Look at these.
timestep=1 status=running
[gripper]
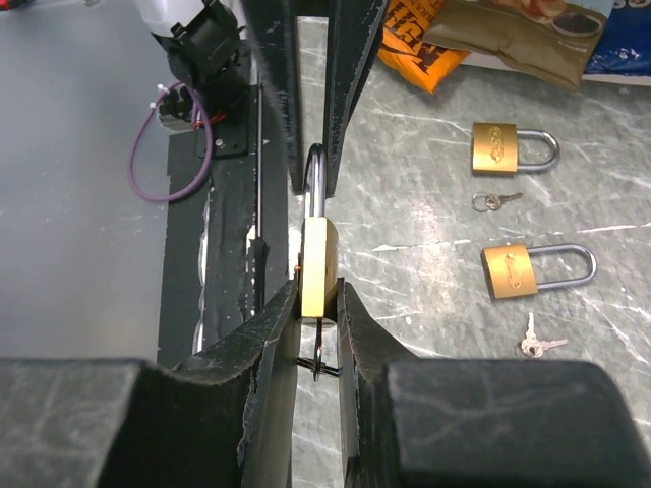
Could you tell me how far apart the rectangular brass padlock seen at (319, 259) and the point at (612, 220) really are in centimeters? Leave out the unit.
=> 45.4
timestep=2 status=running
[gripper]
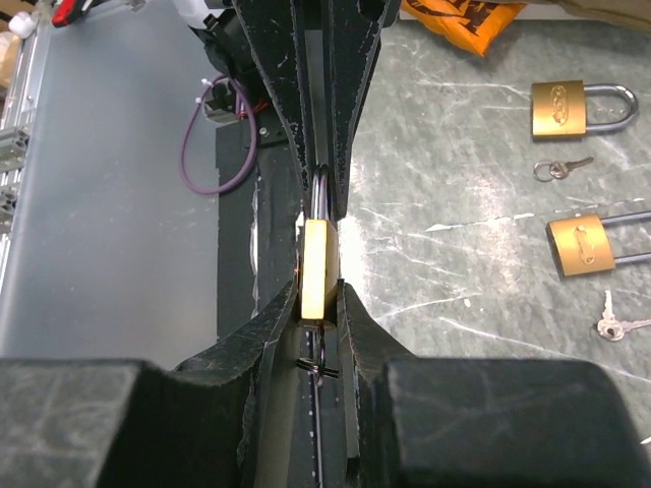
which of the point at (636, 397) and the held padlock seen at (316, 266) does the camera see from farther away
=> point at (636, 397)
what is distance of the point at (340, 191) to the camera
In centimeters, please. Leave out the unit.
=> 14.9
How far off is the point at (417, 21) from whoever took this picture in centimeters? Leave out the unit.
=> 53.1
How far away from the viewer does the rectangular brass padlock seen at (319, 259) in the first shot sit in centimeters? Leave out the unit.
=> 12.2
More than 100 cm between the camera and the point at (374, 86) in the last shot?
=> no
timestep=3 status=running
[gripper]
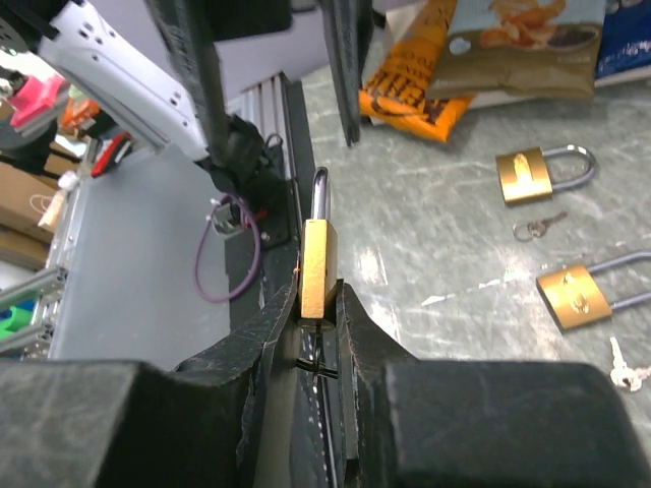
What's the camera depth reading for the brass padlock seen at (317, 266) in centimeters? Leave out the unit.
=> 12.2
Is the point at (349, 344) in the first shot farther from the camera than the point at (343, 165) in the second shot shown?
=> no
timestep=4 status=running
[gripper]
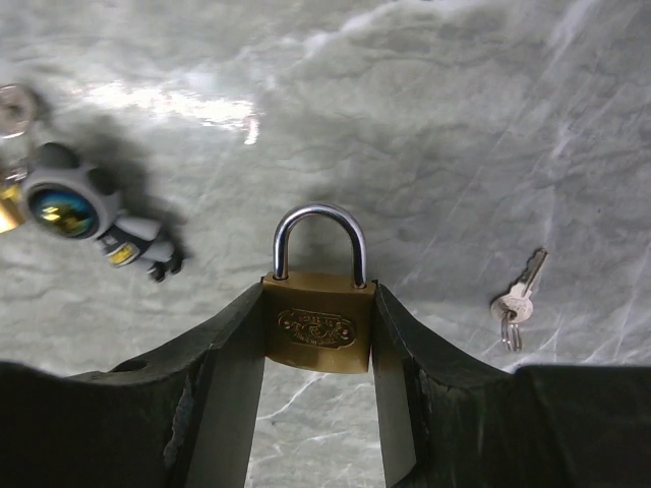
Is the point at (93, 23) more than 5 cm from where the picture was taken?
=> yes
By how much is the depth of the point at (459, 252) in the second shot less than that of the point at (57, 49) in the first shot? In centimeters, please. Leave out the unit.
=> 23.2
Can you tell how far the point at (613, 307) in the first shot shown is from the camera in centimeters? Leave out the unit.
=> 41.4
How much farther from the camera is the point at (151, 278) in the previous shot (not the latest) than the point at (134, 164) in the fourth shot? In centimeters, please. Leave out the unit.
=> 53.7
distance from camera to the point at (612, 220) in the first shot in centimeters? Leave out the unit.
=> 44.4
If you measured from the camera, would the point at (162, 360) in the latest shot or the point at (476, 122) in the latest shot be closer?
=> point at (162, 360) in the latest shot
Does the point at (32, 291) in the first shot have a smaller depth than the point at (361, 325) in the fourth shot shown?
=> no
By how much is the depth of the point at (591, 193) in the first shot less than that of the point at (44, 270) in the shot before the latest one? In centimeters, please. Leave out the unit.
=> 32.1
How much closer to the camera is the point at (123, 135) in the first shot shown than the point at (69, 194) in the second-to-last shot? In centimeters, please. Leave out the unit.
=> 35.1
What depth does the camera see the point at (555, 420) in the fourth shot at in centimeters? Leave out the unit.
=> 3.1
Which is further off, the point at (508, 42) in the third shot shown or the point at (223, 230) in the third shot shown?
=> point at (223, 230) in the third shot shown
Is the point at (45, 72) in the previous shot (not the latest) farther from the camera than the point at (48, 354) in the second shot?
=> yes
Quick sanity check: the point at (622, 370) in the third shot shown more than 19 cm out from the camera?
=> yes
